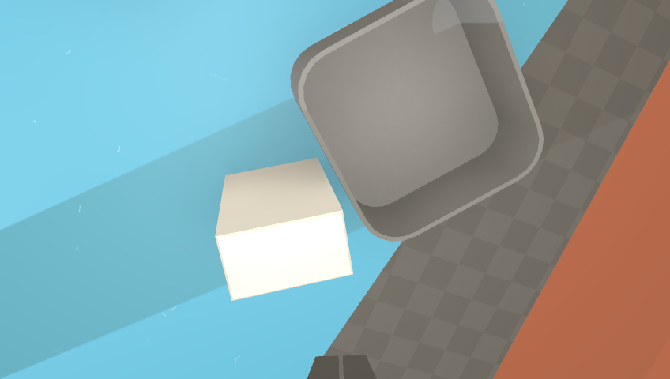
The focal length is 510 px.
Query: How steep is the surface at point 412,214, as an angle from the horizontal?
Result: 90°
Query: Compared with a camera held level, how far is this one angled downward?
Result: 70°
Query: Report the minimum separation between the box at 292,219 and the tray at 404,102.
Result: 4mm
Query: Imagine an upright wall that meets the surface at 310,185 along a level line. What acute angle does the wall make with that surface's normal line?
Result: 90°
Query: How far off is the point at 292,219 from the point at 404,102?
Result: 102mm
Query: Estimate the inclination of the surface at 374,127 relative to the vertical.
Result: 90°
